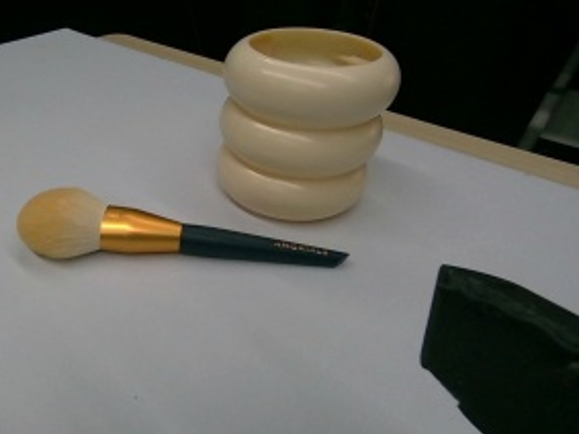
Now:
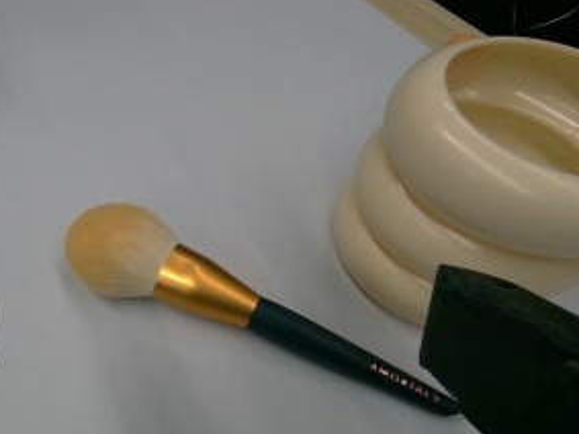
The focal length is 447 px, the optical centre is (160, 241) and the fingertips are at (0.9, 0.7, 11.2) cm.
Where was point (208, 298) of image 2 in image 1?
[144, 234]
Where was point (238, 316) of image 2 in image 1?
[170, 241]
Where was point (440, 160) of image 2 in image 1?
[269, 86]
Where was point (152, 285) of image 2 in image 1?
[98, 235]
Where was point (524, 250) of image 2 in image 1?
[338, 127]
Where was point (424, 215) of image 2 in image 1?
[275, 130]
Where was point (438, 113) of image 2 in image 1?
[259, 63]
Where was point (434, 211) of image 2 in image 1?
[279, 122]
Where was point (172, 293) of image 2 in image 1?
[116, 238]
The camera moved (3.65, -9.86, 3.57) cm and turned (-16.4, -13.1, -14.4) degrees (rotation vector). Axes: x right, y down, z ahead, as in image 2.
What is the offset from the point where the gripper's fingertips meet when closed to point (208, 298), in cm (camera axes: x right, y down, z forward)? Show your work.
Same point in image 1: (144, 234)
Lens distortion: small
Corrected for the turn = (144, 234) rotated by (16.4, 13.1, 14.4) degrees = (268, 111)
Shift in y = 111 - 298 = -187 px
Pixels from centre = 111 - 241 = -130 px
Depth = (focal length * move down - pixels from centre * move ahead) / shift = (447 * (-9.86) - (-130) * 3.57) / (-187) = (-4407.42 - (-464.1)) / (-187) = -3943.32 / (-187) = 21.1 cm
Right of the camera = (x - centre x) * depth / focal length = (208 - 160) * 21.1 / 447 = 2.3 cm
Down from the camera = (y - centre y) * depth / focal length = (298 - 241) * 21.1 / 447 = 2.7 cm
Offset = (right, down, depth) - fingertips = (2.3, 2.7, 21.1) - (0.9, 0.7, 11.2) = (1.4, 2.0, 9.9) cm
Is that point where the fingertips would close? no
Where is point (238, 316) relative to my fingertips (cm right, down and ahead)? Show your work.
Same point in image 1: (170, 241)
Lens distortion: small
Corrected for the turn = (170, 241) rotated by (16.4, 13.1, 14.4) degrees = (293, 124)
Shift in y = 124 - 316 = -192 px
Pixels from centre = 124 - 241 = -117 px
Depth = (focal length * move down - pixels from centre * move ahead) / shift = (447 * (-9.86) - (-117) * 3.57) / (-192) = (-4407.42 - (-417.69)) / (-192) = -3989.73 / (-192) = 20.8 cm
Right of the camera = (x - centre x) * depth / focal length = (238 - 160) * 20.8 / 447 = 3.6 cm
Down from the camera = (y - centre y) * depth / focal length = (316 - 241) * 20.8 / 447 = 3.5 cm
Offset = (right, down, depth) - fingertips = (3.6, 3.5, 20.8) - (0.9, 0.7, 11.2) = (2.7, 2.8, 9.6) cm
Is that point where the fingertips would close? no
